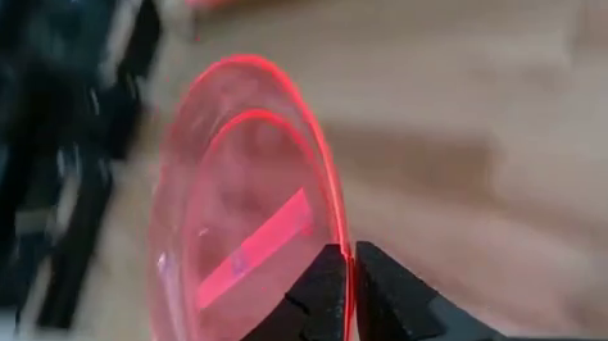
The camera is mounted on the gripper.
### Say the depth of the point at (112, 154). [cm] Round it.
The distance between the camera and the point at (112, 154) comes out to 53 centimetres.

### Tell me the distance between the camera and the point at (131, 137). [cm] Round it.
In this image, the depth of the point at (131, 137) is roughly 53 centimetres.

### the depth at the point at (491, 290), in cm? Round it.
The point at (491, 290) appears at a camera distance of 20 centimetres.

### What's the length of the vector from the point at (491, 290) to the point at (131, 137), in cm? Round it.
The segment joining the point at (491, 290) and the point at (131, 137) has a length of 47 centimetres.

### Check: the point at (535, 192) nearer than 13 centimetres to camera? Reply YES or NO.
NO

### ok so the point at (366, 32) and the point at (42, 110), which one is further away from the camera in this shot
Of the point at (366, 32) and the point at (42, 110), the more distant from the viewpoint is the point at (42, 110).

